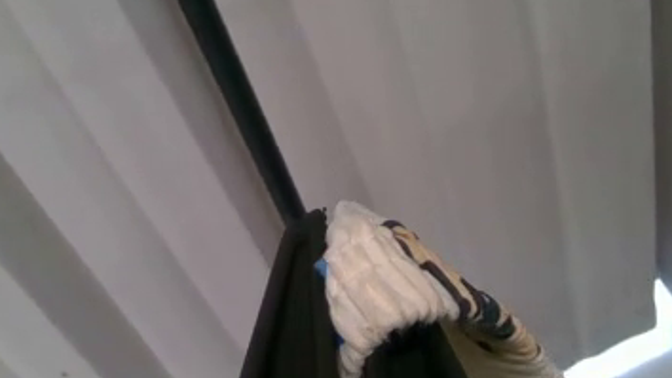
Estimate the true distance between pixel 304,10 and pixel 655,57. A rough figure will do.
47 centimetres.
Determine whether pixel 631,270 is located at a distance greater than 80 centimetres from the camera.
Yes.
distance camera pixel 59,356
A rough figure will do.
102 centimetres.
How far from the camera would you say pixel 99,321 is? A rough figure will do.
104 centimetres.
